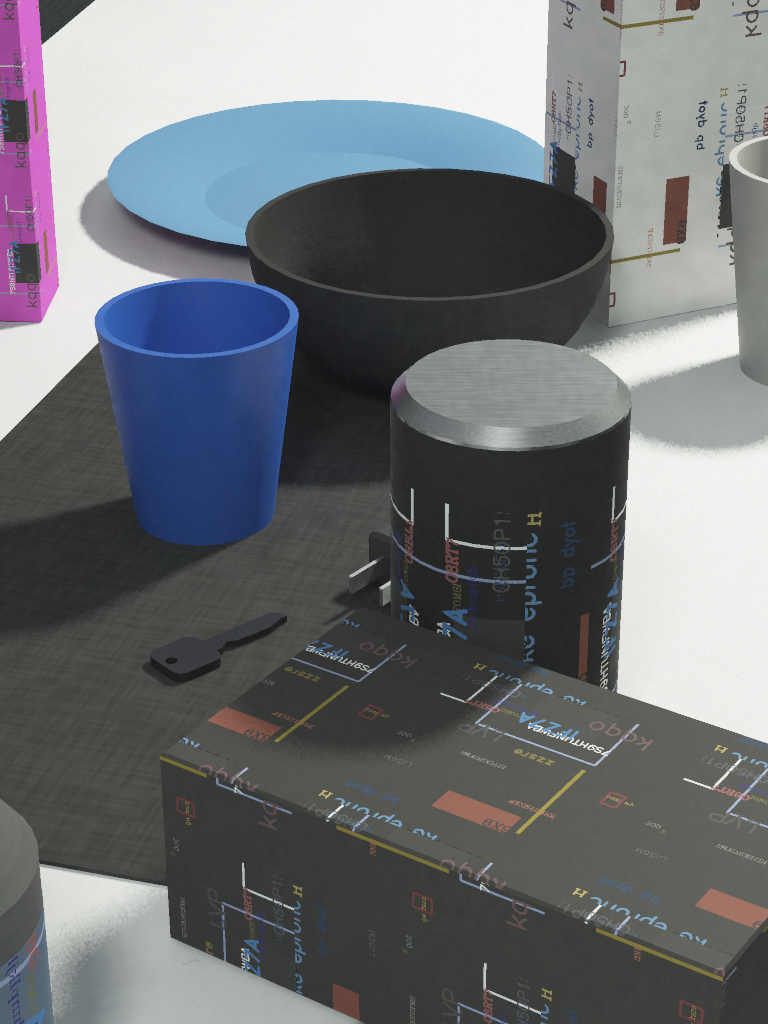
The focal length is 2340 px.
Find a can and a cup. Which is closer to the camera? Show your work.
Can: at (512, 502), depth: about 62.1 cm
Cup: at (200, 403), depth: about 78.0 cm
Comparison: 62.1 < 78.0
Closer: can
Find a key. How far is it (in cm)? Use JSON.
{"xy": [208, 652], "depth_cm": 74.4}
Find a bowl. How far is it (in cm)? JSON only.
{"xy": [427, 257], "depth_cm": 98.4}
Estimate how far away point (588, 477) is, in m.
0.624
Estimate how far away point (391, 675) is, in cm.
62.5
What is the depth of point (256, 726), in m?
0.603
